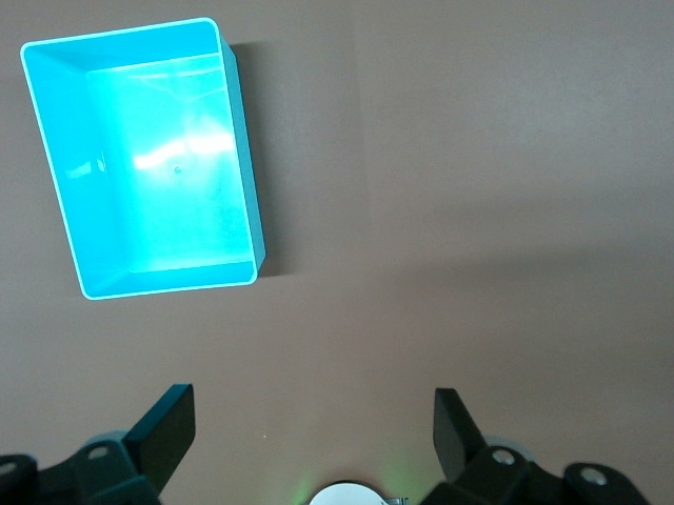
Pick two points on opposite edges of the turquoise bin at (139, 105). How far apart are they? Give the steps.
True span ~ 32.4 cm
Opposite edges: (124, 30), (164, 291)
Apparent span = sqrt((164 - 124)**2 + (291 - 30)**2) = 264 px
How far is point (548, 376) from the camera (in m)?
0.65
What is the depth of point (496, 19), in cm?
54.5
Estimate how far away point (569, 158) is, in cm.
58.1
